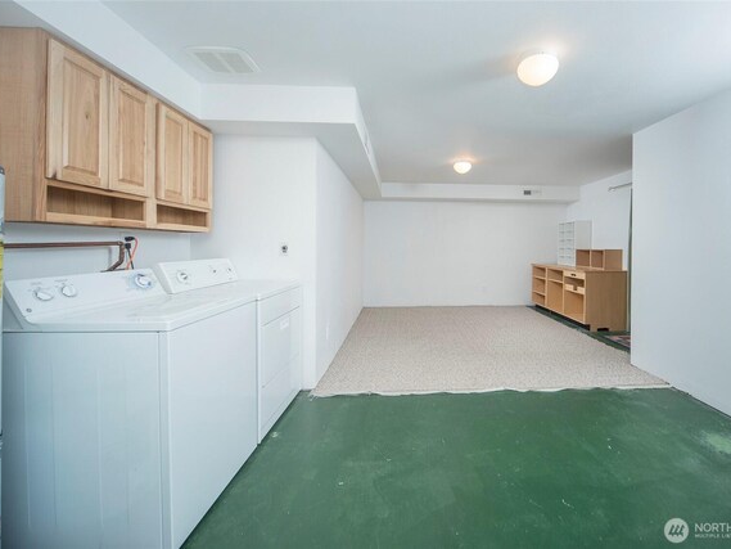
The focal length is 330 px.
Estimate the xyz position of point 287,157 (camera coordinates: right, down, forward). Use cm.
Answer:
(-65, -98, 273)

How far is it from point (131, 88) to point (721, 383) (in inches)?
171

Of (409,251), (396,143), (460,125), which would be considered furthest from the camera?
(409,251)

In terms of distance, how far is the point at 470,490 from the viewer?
5.26 feet

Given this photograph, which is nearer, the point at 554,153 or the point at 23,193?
the point at 23,193

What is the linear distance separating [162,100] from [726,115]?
386 cm

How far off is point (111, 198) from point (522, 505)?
2.78 m

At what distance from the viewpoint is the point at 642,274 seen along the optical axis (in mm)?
3069

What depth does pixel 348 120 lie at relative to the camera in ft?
7.89

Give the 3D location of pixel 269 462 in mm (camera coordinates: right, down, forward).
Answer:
(-539, 1052, 1848)

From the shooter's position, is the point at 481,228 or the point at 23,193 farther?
the point at 481,228

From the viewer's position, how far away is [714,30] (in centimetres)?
169

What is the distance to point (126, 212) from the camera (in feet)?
6.60

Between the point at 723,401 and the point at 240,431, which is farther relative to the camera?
the point at 723,401

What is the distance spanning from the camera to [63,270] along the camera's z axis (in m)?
1.77

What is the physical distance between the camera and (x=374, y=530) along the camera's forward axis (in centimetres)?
139

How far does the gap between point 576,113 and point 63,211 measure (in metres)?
3.76

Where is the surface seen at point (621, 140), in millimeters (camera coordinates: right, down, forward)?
(2786, -1456, 3505)

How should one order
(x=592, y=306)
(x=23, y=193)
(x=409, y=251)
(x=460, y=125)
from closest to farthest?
(x=23, y=193), (x=460, y=125), (x=592, y=306), (x=409, y=251)

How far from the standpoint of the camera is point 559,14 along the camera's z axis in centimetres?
161

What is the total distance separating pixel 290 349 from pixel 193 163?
1.53 meters

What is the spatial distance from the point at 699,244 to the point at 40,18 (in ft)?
13.7

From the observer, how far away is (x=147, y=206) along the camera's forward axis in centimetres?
198
